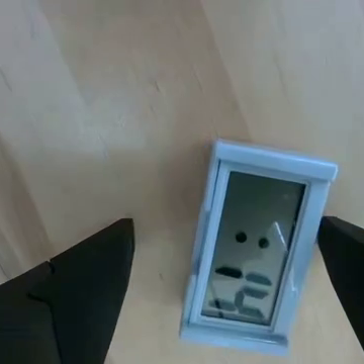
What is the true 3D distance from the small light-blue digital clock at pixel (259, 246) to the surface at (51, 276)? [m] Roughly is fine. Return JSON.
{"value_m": 0.06}
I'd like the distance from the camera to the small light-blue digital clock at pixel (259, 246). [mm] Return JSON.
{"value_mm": 101}
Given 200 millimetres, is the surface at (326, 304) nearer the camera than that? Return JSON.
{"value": true}
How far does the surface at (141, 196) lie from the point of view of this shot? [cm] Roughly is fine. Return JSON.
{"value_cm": 11}
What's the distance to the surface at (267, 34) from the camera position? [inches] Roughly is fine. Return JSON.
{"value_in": 4}
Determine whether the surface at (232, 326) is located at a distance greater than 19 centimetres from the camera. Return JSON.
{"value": false}
